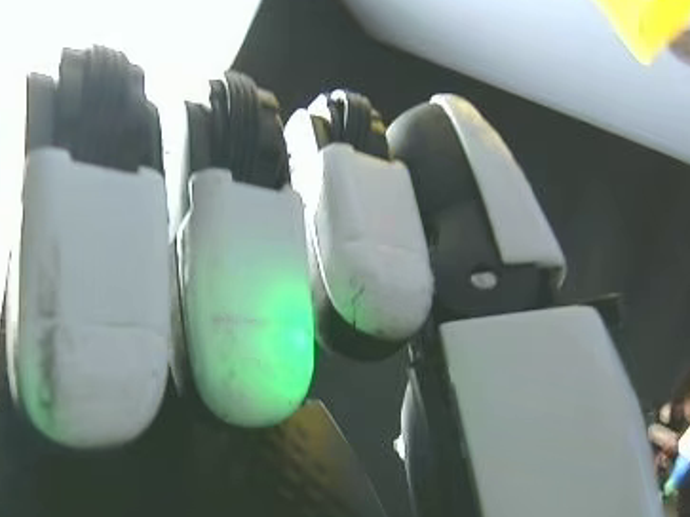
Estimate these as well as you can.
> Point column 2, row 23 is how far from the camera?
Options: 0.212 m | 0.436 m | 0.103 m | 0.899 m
0.436 m
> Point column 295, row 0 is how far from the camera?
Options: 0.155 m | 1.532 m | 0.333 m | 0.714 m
0.714 m
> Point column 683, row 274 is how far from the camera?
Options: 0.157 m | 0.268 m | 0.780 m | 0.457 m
0.780 m
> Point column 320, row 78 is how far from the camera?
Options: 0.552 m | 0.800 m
0.800 m
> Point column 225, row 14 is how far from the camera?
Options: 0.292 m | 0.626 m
0.626 m
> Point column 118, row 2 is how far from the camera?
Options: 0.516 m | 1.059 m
0.516 m
